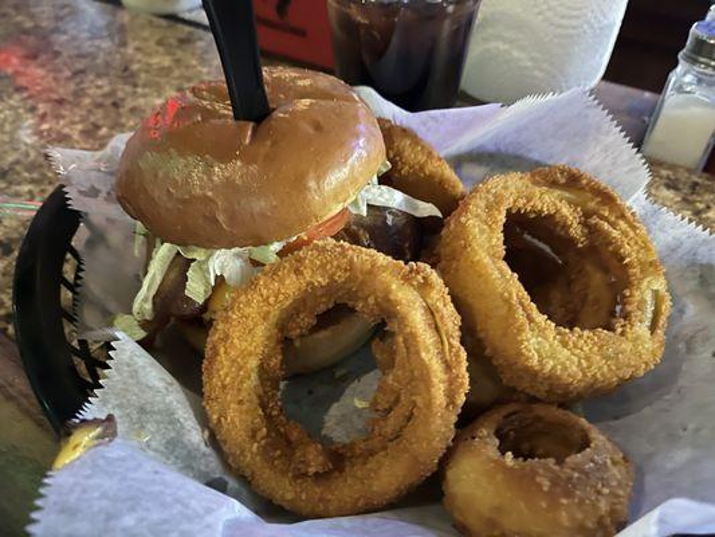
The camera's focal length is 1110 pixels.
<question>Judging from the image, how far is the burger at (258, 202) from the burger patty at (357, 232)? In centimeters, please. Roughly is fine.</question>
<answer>Around 6 centimeters, point to point.</answer>
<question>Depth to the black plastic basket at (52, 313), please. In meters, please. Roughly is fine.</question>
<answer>0.42 meters.</answer>
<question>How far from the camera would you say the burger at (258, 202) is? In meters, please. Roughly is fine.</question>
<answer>That's 0.42 meters.</answer>
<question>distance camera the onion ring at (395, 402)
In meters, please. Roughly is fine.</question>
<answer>It's 0.42 meters away.</answer>
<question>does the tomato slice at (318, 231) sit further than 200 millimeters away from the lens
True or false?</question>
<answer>True</answer>
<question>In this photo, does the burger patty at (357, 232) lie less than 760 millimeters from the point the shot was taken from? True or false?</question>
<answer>True</answer>
